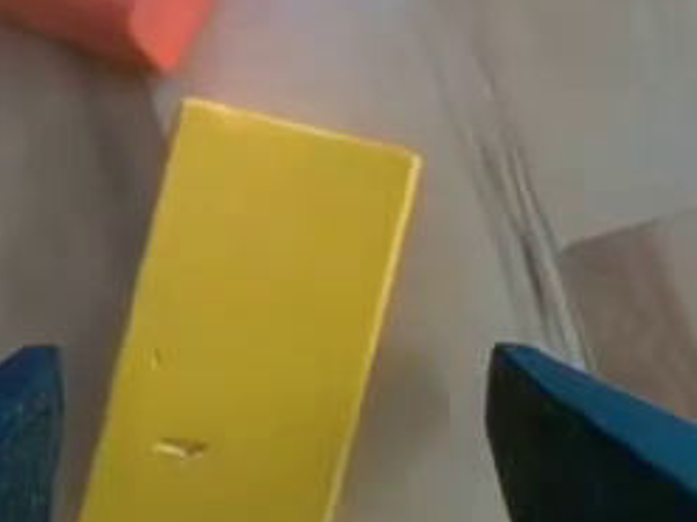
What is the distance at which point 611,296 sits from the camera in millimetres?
121

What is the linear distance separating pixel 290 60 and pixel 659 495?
6.9 centimetres

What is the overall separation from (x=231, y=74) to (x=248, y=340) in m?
0.037

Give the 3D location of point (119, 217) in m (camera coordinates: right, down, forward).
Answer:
(-0.031, -0.006, 0.119)

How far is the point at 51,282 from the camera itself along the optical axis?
0.119 meters

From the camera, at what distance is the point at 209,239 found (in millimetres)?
104

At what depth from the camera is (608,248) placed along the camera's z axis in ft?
0.398

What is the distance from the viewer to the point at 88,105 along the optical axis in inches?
4.67

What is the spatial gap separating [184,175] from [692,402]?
69 millimetres

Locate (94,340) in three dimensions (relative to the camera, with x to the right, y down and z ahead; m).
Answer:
(-0.034, 0.011, 0.119)

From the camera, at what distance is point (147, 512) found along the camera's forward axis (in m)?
0.103

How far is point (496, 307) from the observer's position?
0.396ft

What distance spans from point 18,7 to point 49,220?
0.094 feet

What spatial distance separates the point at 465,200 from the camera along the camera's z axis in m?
0.121

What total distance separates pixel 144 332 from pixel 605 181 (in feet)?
0.200

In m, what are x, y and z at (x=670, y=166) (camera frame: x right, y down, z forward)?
(0.039, -0.012, 0.122)

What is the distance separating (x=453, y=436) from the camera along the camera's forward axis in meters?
0.121

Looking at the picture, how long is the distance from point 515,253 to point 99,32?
59mm
